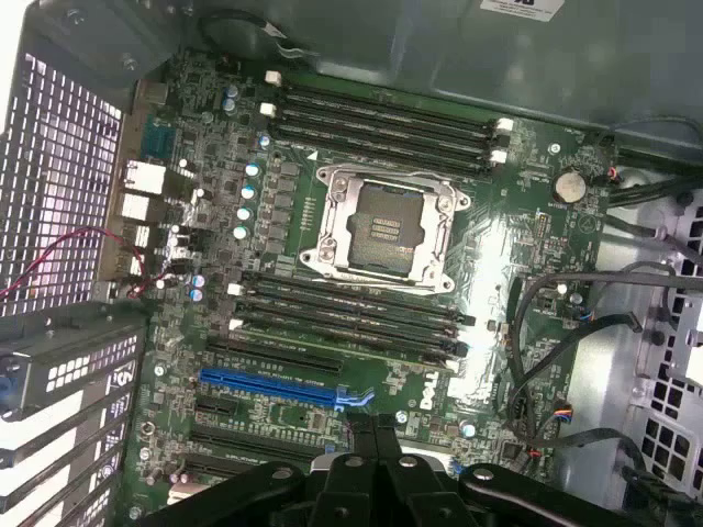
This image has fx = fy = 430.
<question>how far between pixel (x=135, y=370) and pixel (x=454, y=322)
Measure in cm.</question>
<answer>21.2</answer>
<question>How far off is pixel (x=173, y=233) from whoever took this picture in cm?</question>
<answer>27.6</answer>
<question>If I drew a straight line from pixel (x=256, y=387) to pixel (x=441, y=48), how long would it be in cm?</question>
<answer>22.8</answer>
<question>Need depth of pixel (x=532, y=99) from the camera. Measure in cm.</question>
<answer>26.1</answer>
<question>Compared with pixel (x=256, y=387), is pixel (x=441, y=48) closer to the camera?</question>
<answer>Yes.</answer>
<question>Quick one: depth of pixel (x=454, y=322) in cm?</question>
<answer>28.4</answer>
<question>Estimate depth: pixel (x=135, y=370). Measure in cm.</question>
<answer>28.3</answer>
